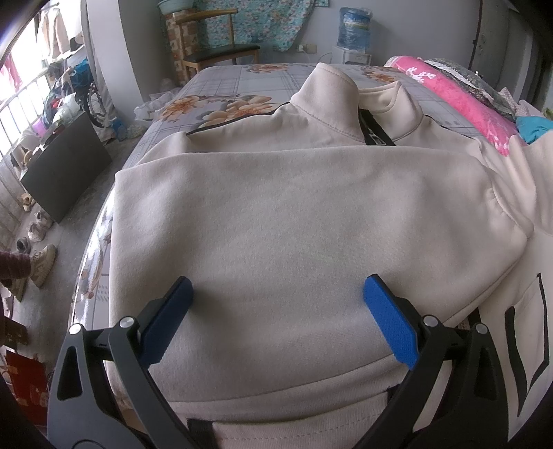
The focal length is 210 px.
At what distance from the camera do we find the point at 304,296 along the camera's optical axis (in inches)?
3.92

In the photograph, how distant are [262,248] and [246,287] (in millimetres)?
23

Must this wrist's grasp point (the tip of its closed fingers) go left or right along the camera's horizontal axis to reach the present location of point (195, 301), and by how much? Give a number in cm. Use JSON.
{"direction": "left", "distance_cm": 4.2}

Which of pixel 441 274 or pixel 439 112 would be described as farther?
pixel 439 112

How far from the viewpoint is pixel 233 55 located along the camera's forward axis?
89.5cm

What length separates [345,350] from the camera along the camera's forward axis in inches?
3.21

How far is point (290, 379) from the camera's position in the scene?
77 millimetres

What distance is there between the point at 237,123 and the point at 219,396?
0.707 ft

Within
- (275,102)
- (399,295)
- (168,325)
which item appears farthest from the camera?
(275,102)

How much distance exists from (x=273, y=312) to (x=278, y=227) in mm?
48

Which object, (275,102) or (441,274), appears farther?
(275,102)

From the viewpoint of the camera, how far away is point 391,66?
1.742 ft

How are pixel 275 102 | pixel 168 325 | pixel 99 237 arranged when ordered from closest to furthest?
pixel 168 325, pixel 99 237, pixel 275 102

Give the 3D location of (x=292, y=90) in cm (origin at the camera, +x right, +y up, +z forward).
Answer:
(2.2, 20.3, 29.0)

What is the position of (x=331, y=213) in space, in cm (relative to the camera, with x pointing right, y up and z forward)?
(3.2, 0.4, 12.7)

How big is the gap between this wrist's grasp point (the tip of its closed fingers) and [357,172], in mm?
92

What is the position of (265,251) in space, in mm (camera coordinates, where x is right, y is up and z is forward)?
(-7, -17, 113)

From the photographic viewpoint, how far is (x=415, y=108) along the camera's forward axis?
7.90 inches

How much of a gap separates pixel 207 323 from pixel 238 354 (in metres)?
0.022

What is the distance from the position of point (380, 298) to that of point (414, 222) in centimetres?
7.3

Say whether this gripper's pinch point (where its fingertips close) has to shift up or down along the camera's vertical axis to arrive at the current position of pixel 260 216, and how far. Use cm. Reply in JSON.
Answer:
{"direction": "up", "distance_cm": 3.7}

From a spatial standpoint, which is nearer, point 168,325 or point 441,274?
point 168,325

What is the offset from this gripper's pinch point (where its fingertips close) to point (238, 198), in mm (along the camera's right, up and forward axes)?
(-24, 48, 2)

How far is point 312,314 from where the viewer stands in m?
0.094

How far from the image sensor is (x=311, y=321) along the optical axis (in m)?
0.092

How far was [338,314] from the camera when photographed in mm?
94

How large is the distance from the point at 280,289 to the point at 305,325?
2.2 centimetres
